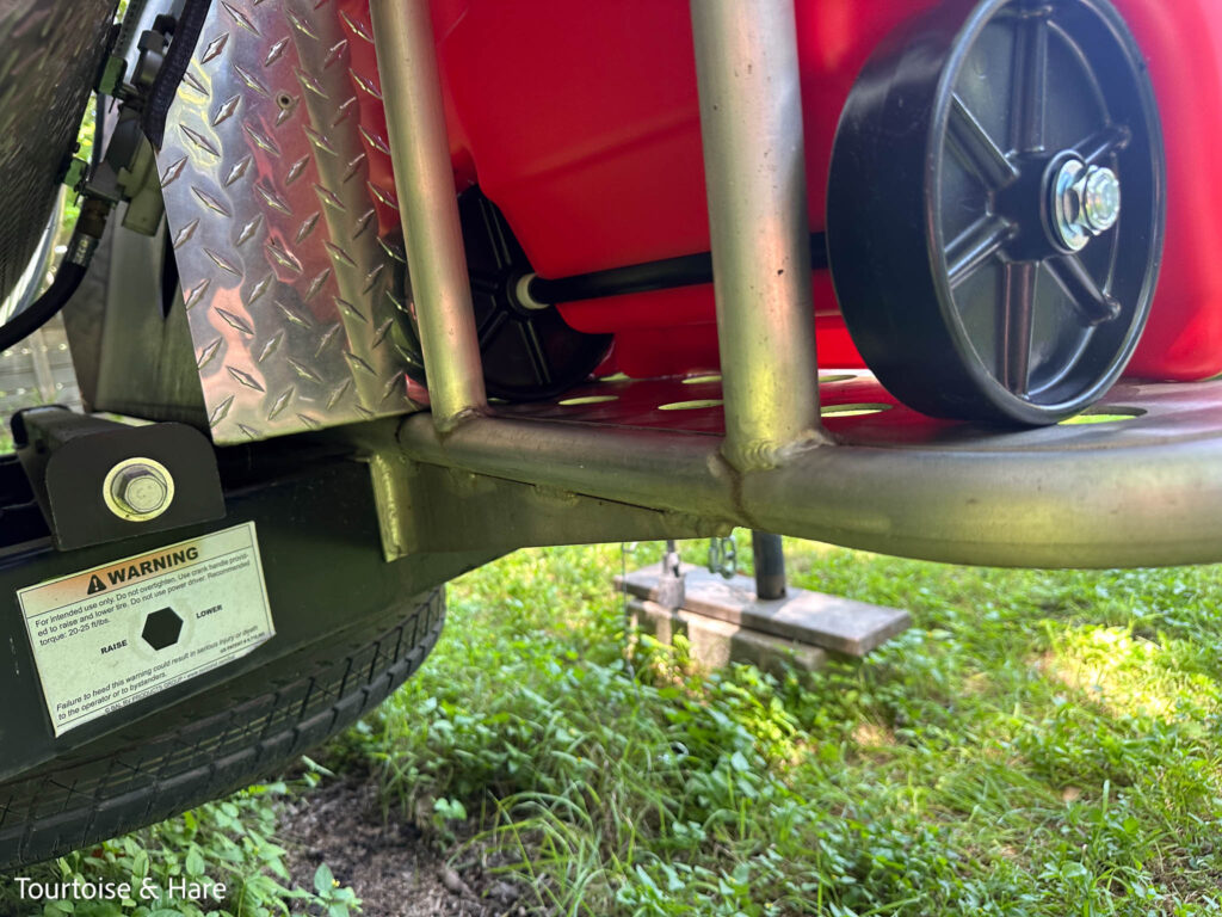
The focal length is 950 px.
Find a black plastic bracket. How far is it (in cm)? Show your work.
Location: (93, 456)
Edge pixels: (17, 456), (220, 488)
Size in pixels = √((220 − 17)² + (488 − 456)²) = 206 px
Physical size ≈ 10.2 cm
Depth = focal length × physical size ÷ size in pixels = 950 × 10.2 ÷ 206 = 47.0 cm
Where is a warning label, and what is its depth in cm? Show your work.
Location: (144, 622)
Edge pixels: (39, 669), (261, 573)
Size in pixels = √((261 − 39)² + (669 − 573)²) = 242 px
Physical size ≈ 12.5 cm
Depth = focal length × physical size ÷ size in pixels = 950 × 12.5 ÷ 242 = 49.1 cm
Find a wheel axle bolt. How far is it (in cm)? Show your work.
Location: (1084, 203)
Edge pixels: (1072, 251), (1092, 165)
Size in pixels = √((1092 − 1072)² + (251 − 165)²) = 88 px
Physical size ≈ 3.5 cm
Depth = focal length × physical size ÷ size in pixels = 950 × 3.5 ÷ 88 = 37.8 cm
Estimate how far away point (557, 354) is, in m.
0.677
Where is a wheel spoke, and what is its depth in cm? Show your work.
Location: (1029, 84)
Edge pixels: (1025, 152), (1034, 14)
Size in pixels = √((1034 − 1025)² + (152 − 14)²) = 138 px
Physical size ≈ 5.6 cm
Depth = focal length × physical size ÷ size in pixels = 950 × 5.6 ÷ 138 = 38.6 cm
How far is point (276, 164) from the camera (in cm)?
50.4
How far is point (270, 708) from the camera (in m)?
0.601
